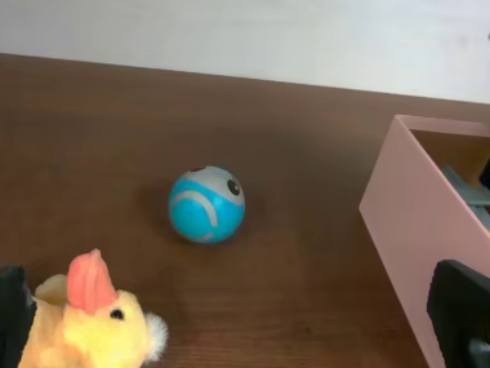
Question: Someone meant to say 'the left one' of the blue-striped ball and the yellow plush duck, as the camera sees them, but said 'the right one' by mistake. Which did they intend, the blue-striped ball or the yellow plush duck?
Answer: The yellow plush duck

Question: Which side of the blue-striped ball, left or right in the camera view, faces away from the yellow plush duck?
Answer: Right

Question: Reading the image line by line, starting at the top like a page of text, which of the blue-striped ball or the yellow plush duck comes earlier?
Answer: The blue-striped ball

